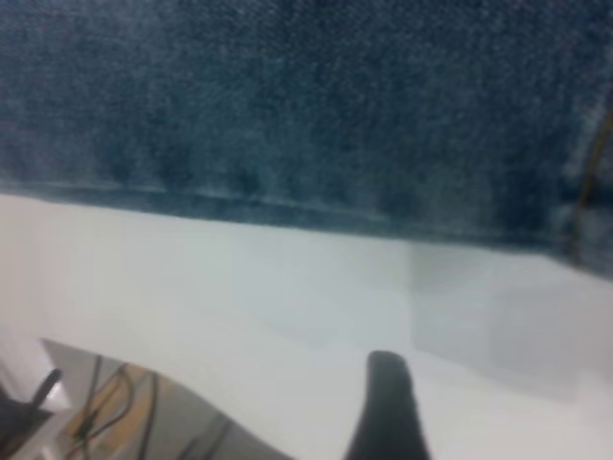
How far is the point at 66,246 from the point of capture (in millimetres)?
183

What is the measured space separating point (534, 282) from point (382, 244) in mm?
32

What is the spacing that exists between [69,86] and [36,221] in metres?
0.064

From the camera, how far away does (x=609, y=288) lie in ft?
0.380

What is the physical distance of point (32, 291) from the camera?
0.204m

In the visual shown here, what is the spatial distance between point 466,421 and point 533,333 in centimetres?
3.5

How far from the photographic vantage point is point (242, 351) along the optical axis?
0.580 feet

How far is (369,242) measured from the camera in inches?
5.20

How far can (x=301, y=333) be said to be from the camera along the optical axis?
16.1cm

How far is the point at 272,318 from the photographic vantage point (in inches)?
6.44

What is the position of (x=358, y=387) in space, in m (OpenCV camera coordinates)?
(0.016, 0.042, 0.162)

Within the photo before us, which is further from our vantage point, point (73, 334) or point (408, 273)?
point (73, 334)

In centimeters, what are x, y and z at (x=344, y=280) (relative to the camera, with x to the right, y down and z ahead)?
(1.1, 1.1, 14.2)

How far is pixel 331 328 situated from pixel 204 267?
0.039 metres

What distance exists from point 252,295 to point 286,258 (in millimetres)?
21

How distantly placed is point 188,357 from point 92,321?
3.7 centimetres

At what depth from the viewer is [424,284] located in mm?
132

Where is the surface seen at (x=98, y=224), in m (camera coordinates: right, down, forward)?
(-0.059, -0.003, 0.171)

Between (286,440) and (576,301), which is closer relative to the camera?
(576,301)

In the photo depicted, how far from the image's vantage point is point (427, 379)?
14.8 cm

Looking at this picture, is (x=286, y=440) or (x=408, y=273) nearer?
(x=408, y=273)
